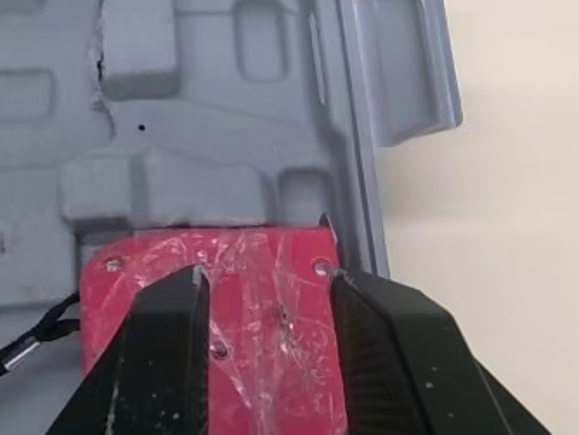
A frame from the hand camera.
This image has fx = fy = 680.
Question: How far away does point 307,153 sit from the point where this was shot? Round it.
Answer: Point 307,153 sits about 17 centimeters away.

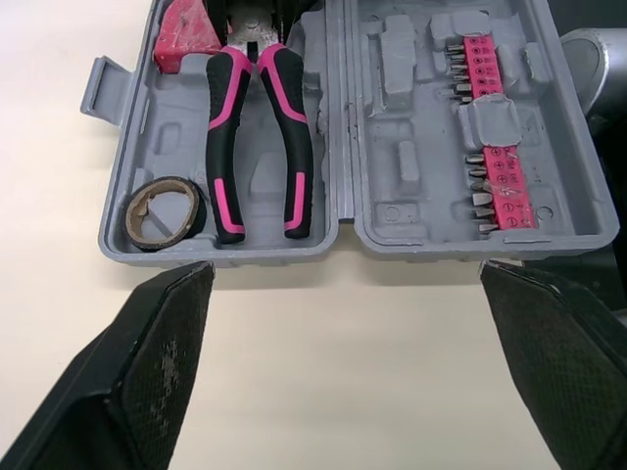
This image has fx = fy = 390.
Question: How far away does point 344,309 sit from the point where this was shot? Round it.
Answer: Point 344,309 sits about 19 centimeters away.

